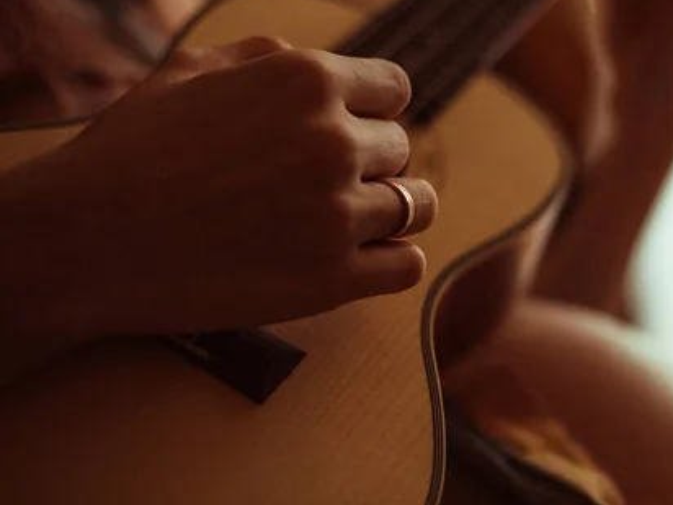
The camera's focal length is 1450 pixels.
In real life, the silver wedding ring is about 2.0 centimeters long.
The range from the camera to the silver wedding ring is 55.4 centimeters.
